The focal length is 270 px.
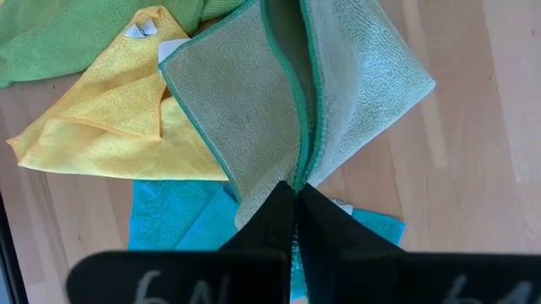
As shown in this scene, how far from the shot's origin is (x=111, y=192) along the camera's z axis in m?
0.337

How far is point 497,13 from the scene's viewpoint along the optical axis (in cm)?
22.8

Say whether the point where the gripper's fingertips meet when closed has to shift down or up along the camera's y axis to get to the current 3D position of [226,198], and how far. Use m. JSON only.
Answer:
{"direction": "down", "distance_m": 0.031}

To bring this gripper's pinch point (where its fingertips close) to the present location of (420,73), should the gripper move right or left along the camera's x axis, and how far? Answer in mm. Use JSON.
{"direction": "right", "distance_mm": 115}

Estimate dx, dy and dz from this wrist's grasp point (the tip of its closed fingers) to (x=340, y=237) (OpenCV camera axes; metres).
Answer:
(0.006, 0.002, -0.043)

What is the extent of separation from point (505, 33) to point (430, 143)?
0.353 ft

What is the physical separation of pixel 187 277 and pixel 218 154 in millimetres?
251

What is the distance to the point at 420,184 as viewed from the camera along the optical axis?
25.5cm

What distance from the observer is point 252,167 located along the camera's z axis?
28.1 cm

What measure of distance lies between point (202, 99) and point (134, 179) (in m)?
0.133

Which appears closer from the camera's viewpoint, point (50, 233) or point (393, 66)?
point (393, 66)

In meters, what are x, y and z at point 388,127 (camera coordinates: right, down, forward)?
(0.110, -0.023, 0.257)

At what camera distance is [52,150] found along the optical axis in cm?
33.5

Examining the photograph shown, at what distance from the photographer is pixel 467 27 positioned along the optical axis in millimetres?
234

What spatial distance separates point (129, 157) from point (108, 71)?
0.328ft

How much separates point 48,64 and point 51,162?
118 mm

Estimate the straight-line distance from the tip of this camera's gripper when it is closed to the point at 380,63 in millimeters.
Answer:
156

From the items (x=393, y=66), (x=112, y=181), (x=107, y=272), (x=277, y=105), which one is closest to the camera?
(x=107, y=272)

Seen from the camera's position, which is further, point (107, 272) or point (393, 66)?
point (393, 66)

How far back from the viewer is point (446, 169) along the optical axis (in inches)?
9.79

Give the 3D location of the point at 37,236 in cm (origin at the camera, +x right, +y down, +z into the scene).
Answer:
(-32.2, 11.6, 37.5)

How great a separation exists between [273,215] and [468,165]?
243mm

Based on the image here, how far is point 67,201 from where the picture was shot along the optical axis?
1.171 ft

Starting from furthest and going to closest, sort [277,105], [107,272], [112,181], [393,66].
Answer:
1. [112,181]
2. [277,105]
3. [393,66]
4. [107,272]

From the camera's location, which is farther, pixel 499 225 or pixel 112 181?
pixel 112 181

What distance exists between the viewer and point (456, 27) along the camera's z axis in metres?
0.236

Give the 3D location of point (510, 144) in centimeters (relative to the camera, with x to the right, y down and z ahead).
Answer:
(20.7, -0.6, 23.5)
